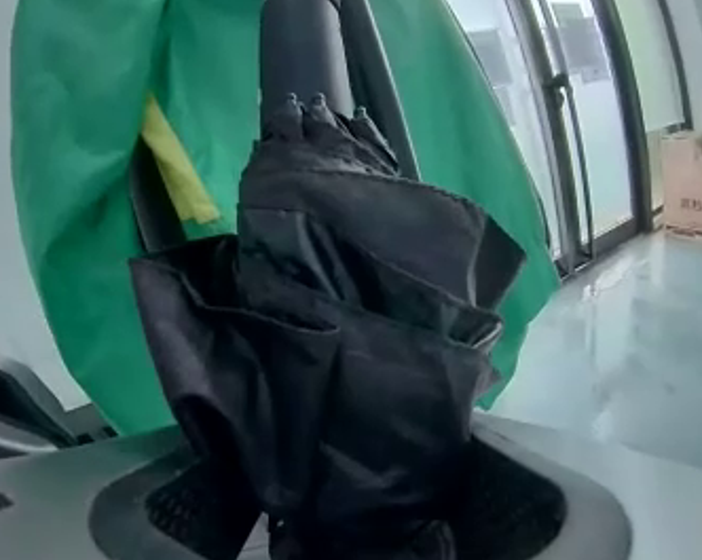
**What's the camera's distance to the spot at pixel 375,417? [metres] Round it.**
0.07 m

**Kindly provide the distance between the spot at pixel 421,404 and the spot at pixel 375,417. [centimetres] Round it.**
1 cm

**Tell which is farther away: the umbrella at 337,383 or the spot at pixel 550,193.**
the spot at pixel 550,193

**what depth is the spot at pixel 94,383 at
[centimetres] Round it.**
21 cm

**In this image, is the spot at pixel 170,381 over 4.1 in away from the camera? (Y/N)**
N

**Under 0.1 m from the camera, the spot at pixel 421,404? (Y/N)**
Y

